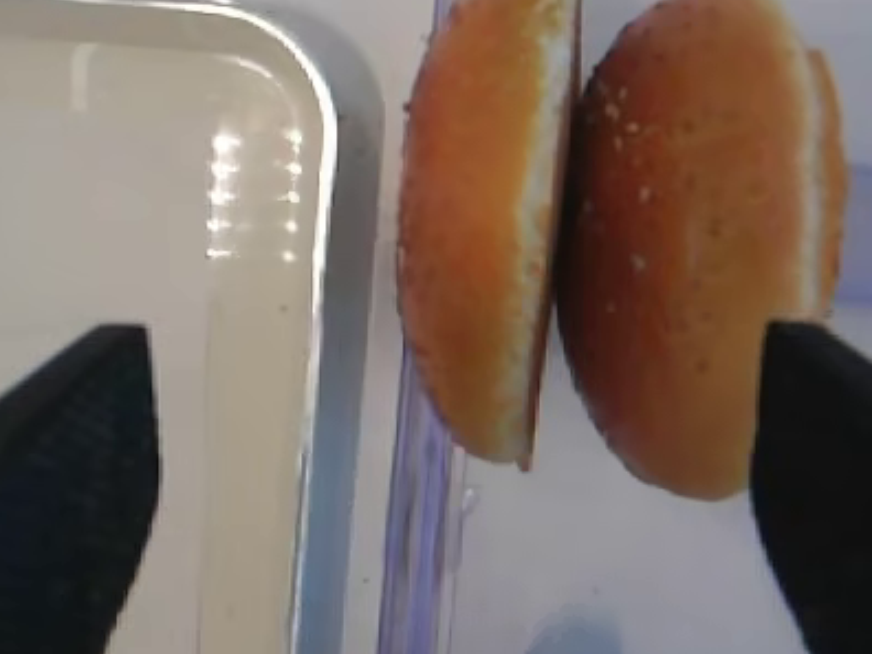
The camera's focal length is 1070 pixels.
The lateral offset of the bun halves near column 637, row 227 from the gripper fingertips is 30 millimetres to the right.
